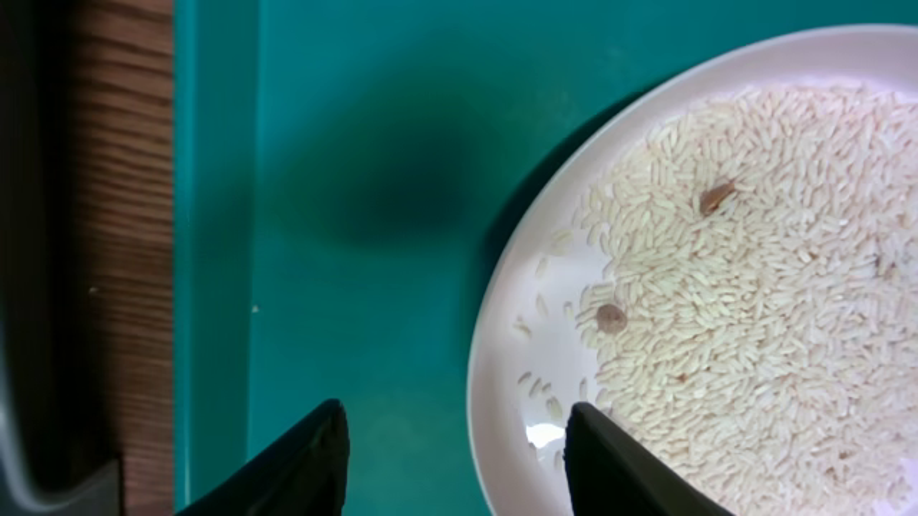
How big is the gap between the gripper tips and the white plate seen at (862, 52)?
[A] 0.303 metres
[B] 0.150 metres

B

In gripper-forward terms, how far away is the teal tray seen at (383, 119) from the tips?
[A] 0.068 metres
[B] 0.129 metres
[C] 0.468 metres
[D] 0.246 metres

A

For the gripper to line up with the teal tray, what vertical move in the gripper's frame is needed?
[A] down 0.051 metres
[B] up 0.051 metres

B

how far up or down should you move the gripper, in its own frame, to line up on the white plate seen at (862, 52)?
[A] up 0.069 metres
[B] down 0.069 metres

A

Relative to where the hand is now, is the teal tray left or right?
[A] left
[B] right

A

